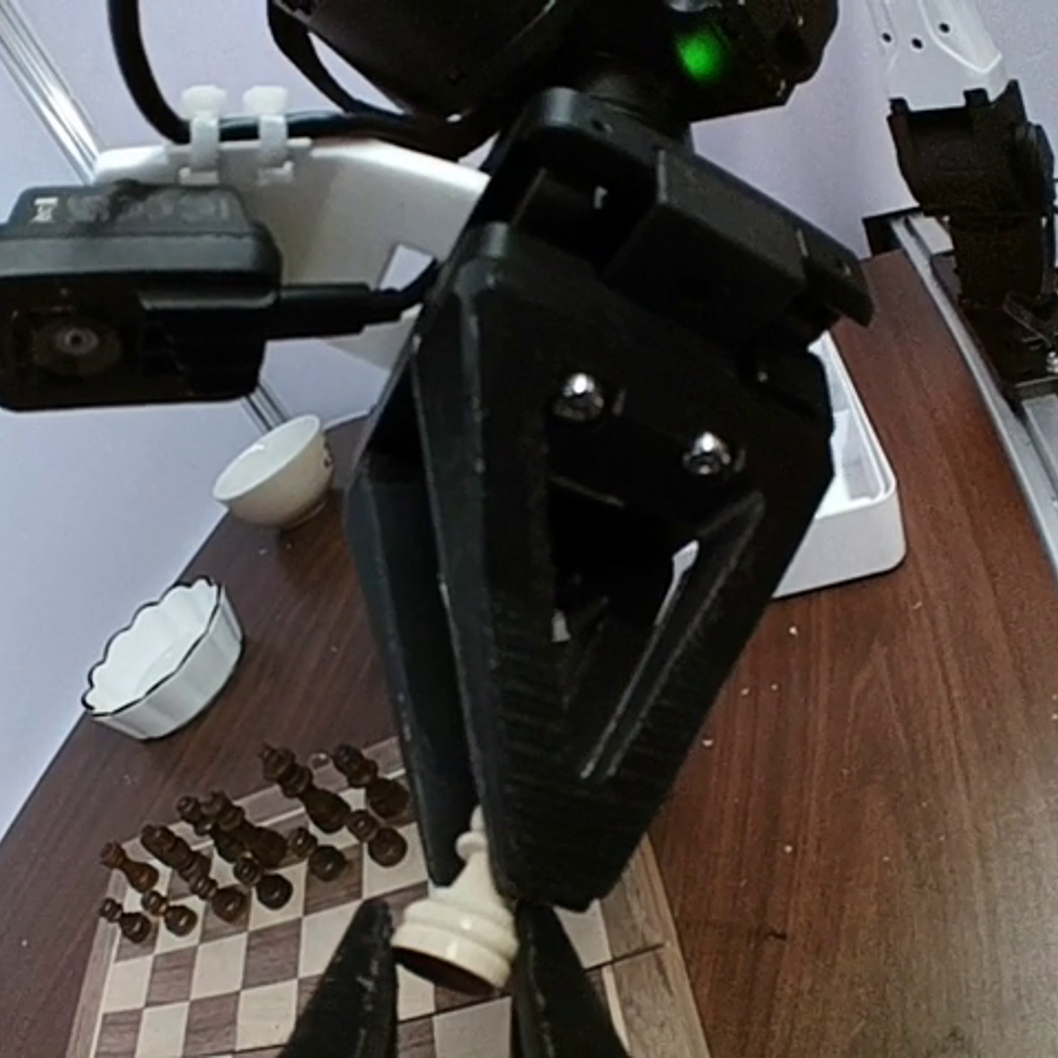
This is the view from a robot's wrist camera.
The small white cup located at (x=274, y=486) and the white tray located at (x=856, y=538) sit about 46 centimeters from each other.
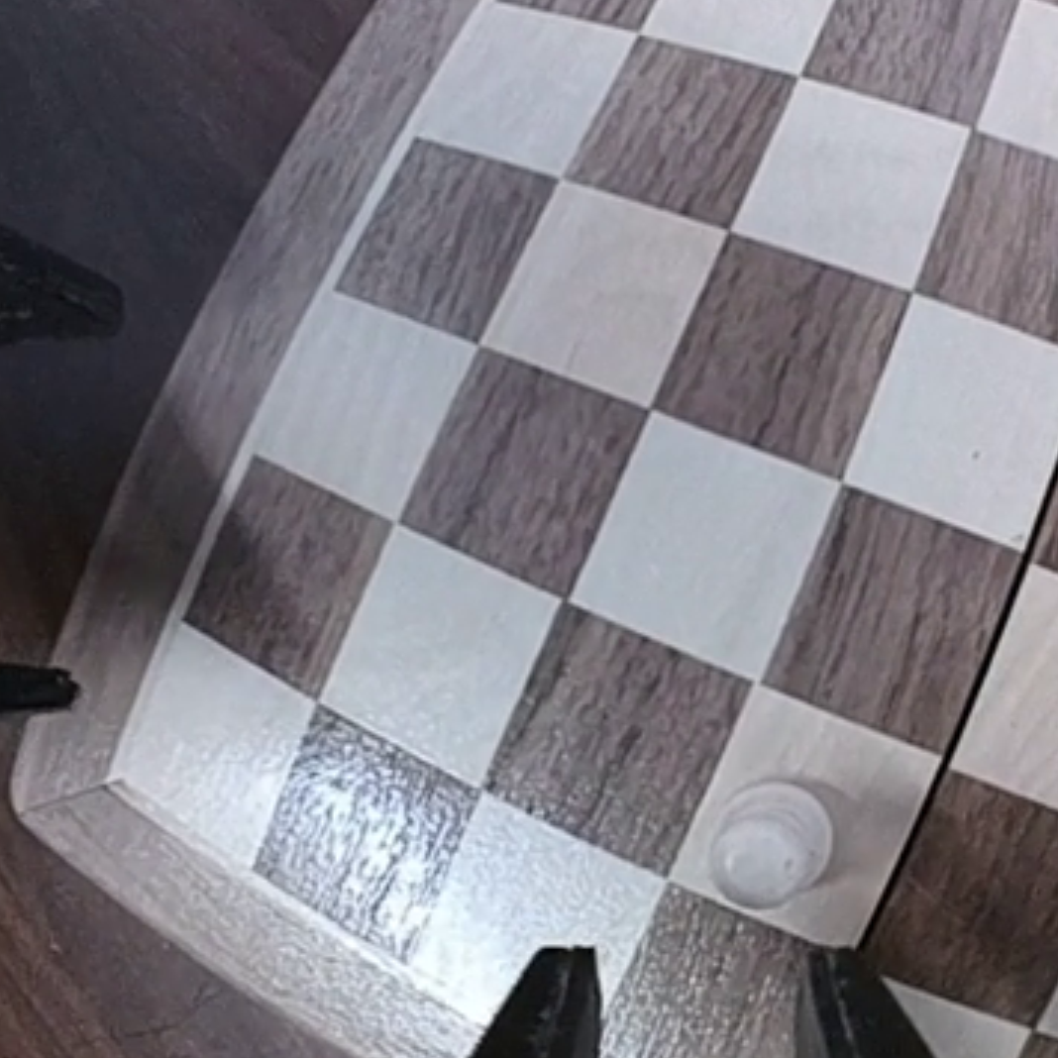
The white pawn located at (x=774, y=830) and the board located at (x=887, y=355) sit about 7 centimeters from each other.
